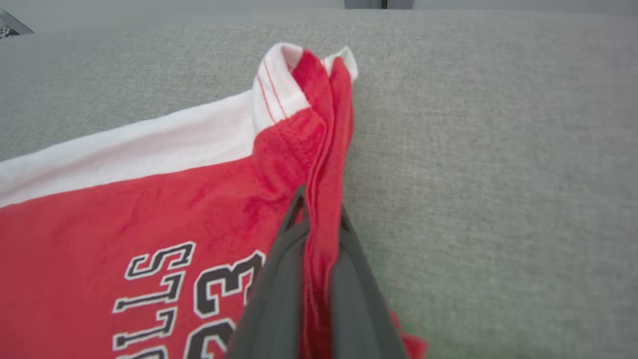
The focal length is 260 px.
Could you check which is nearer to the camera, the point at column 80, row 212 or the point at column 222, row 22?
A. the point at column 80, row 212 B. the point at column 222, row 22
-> A.
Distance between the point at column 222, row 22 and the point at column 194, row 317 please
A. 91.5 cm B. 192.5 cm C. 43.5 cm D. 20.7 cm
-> D.
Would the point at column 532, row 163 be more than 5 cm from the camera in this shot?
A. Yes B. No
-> A.
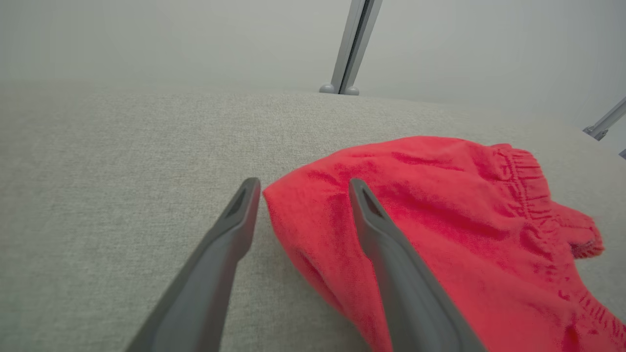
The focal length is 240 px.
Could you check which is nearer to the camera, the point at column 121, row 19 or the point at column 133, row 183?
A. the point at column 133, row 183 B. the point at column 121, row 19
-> A.
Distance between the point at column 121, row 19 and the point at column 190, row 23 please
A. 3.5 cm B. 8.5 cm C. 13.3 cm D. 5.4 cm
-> C.
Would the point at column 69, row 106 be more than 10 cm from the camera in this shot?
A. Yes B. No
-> A.
